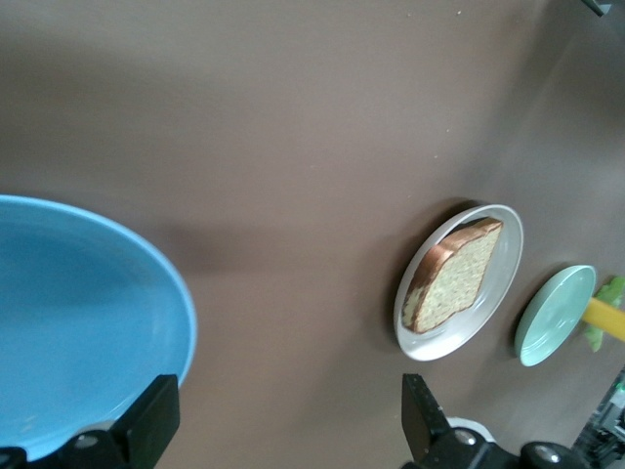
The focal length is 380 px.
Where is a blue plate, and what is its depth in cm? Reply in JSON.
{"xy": [554, 312], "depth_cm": 66.1}
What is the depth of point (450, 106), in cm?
32.6
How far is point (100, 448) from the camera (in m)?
0.100
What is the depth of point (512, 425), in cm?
84.7
